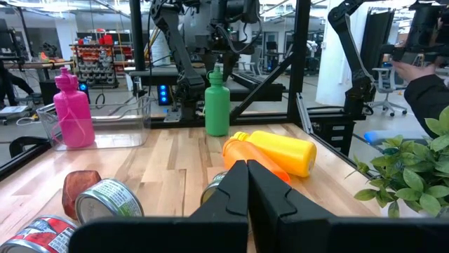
Question: If tape were laid horizontally from the left edge of the picture, which would it reach using less tape, the dark red fruit located at (x=78, y=186) or the yellow bottle located at (x=282, y=150)?
[a] the yellow bottle
[b] the dark red fruit
Answer: [b]

Question: Which object has less sideways clearance from the picture's right border, the yellow bottle located at (x=282, y=150) or the dark red fruit located at (x=78, y=186)?
[a] the yellow bottle
[b] the dark red fruit
Answer: [a]

